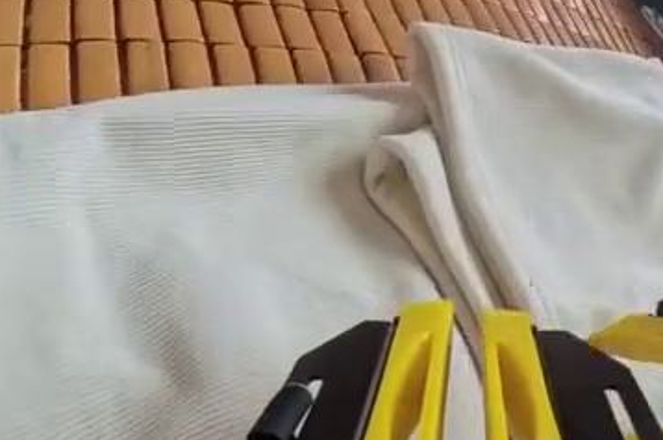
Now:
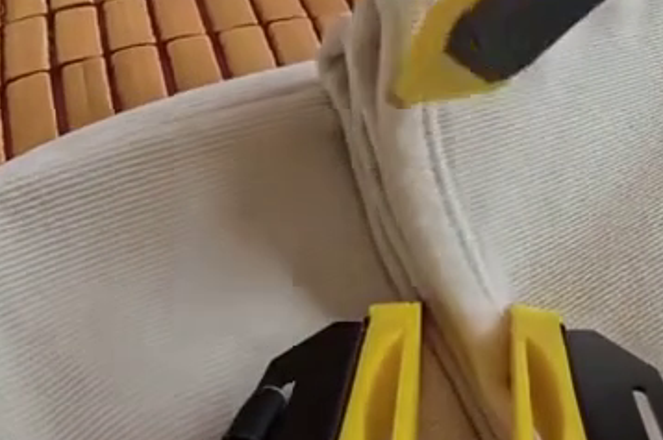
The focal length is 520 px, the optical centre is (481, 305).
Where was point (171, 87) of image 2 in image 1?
[215, 82]
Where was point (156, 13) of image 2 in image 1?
[204, 19]
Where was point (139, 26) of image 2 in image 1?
[191, 26]
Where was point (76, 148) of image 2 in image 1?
[163, 106]
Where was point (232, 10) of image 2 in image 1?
[265, 31]
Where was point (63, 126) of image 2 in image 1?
[126, 90]
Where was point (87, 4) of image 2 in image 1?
out of view
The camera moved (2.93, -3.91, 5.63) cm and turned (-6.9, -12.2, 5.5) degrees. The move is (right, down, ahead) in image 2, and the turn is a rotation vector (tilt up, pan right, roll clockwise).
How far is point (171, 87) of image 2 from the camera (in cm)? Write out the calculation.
Match in image 1: (215, 82)
Lens distortion: too large to triangulate
Estimated depth ≈ 17.0 cm
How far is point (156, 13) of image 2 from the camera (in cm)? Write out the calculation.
Match in image 1: (204, 19)
Lens distortion: too large to triangulate
Estimated depth ≈ 17.5 cm
